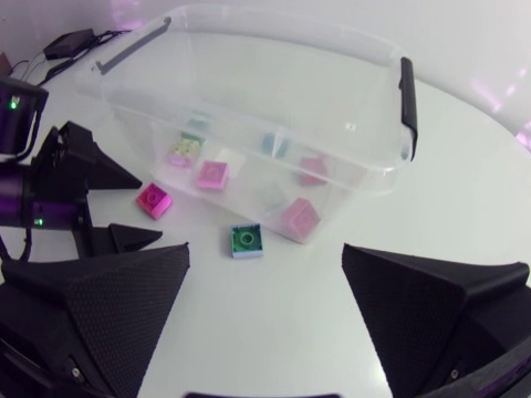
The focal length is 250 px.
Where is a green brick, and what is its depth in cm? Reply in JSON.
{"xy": [247, 240], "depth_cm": 26.1}
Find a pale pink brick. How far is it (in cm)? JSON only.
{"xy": [300, 217], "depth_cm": 22.6}
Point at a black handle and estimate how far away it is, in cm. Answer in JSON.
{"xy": [408, 105], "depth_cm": 14.0}
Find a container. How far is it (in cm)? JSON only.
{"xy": [258, 66], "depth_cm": 28.4}
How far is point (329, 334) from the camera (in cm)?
22.2
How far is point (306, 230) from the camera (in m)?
0.24
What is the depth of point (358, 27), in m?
0.47
